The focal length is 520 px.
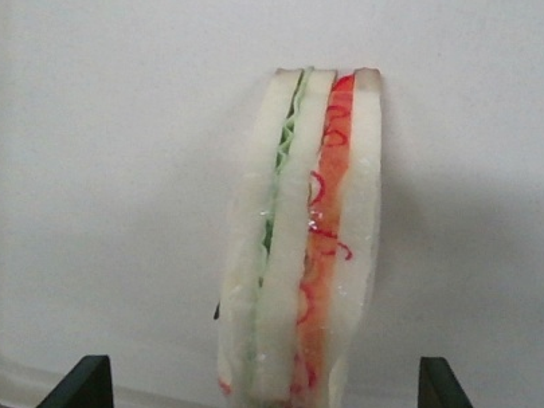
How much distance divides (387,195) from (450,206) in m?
0.029

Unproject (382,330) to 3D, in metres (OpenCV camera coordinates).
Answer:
(0.054, 0.062, 0.254)

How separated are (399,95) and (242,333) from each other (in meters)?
0.125

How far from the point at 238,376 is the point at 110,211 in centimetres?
12.7

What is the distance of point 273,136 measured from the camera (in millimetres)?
195

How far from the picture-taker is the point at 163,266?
264 millimetres

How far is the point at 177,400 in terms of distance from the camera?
282mm

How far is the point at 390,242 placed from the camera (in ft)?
0.793

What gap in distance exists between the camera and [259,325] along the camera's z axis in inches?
6.44

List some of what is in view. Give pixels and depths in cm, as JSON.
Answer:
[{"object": "tray", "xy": [92, 109], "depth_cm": 24.9}, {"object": "sandwich", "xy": [302, 258], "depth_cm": 16.9}]

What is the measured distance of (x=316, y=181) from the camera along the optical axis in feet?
0.588

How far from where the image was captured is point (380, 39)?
0.220 metres

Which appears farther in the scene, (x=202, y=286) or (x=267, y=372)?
(x=202, y=286)

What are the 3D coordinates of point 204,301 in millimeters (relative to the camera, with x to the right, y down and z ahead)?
(-33, 49, 265)

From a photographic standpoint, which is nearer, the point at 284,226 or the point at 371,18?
the point at 284,226

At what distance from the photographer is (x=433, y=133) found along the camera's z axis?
0.226 meters

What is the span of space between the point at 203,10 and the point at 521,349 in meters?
0.218

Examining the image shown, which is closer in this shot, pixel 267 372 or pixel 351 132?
pixel 267 372
